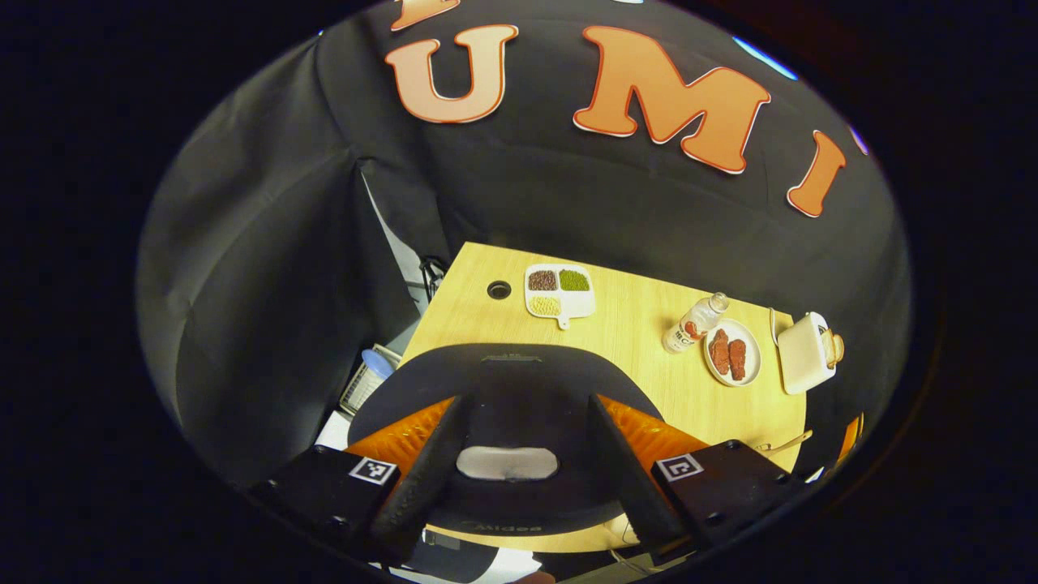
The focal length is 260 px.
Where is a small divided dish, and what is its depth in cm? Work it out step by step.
Position in the image: (556, 282)
Edges: (525, 296), (594, 296)
Size in the image = 594 - 525 = 69 px
Actual size: about 16.3 cm
Depth = focal length * actual size / size in the image = 260 * 16.3 / 69 = 61.4 cm
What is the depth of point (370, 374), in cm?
104.9
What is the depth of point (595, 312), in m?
0.573
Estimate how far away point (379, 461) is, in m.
0.067
